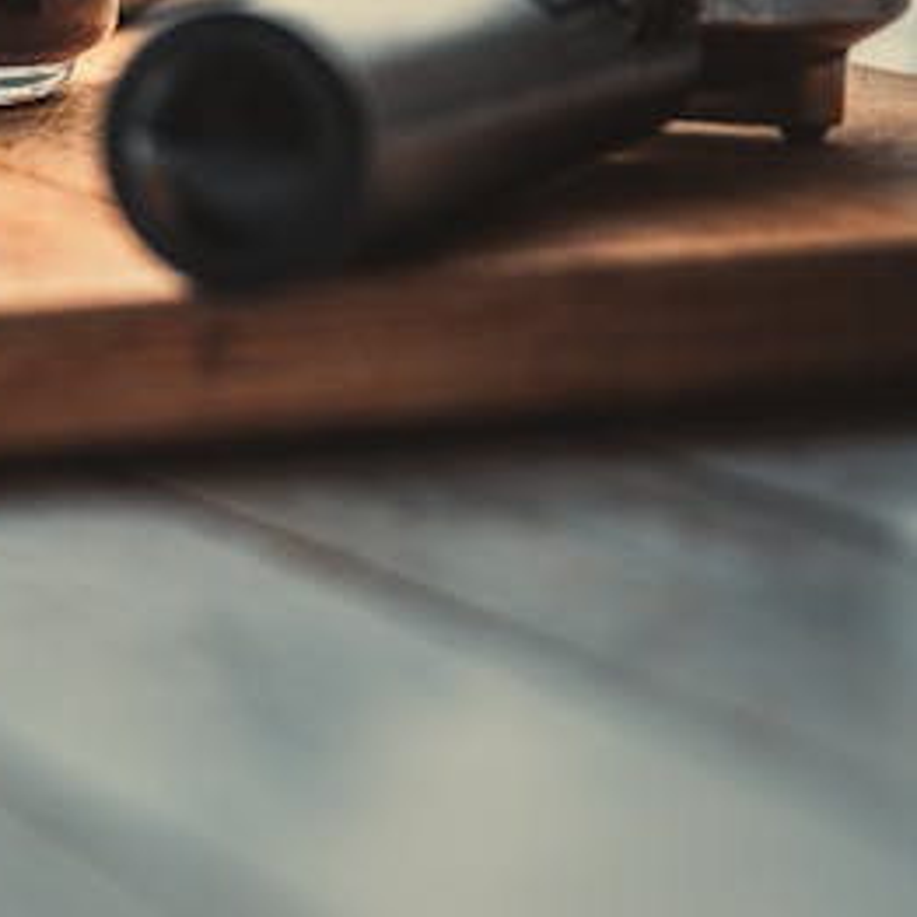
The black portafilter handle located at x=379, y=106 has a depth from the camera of 79.0 centimetres.
